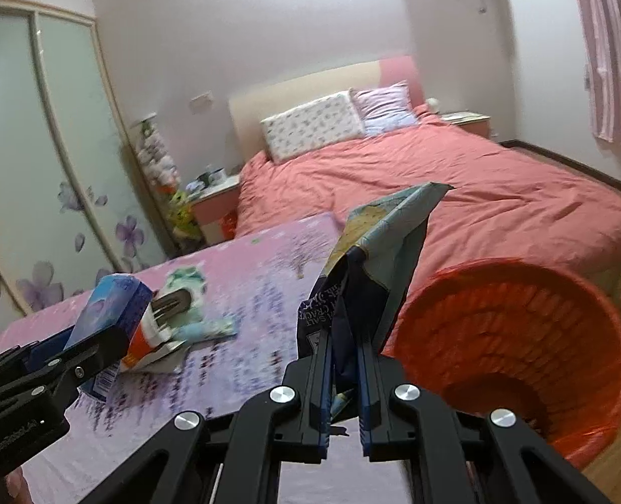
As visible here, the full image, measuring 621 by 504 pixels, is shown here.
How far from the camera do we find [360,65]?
6.815 ft

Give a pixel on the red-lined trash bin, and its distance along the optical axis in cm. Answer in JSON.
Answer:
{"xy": [511, 347], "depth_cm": 38.4}

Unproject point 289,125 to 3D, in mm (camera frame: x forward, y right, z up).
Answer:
(2074, -161, 892)

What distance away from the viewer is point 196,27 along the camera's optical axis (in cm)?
182.1

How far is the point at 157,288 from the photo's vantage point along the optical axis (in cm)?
54.2

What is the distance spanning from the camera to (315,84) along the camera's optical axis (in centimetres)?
210.3

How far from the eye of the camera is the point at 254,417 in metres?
0.062

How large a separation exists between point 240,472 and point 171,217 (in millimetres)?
2588

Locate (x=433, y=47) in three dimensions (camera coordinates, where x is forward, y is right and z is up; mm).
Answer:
(2086, 988, 1758)

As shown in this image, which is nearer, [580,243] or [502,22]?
[580,243]

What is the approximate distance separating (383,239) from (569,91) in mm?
2899

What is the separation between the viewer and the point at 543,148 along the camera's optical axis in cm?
222.4

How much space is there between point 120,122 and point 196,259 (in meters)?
2.227

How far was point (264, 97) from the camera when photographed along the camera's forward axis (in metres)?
2.113

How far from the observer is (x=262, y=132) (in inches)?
86.50

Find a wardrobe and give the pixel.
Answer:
[18,156]

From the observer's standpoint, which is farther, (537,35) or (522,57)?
(522,57)

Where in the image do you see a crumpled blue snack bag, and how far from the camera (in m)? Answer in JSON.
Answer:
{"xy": [370, 262], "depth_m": 0.107}

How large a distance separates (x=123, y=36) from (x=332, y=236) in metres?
2.624

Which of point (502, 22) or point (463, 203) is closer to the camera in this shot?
point (463, 203)
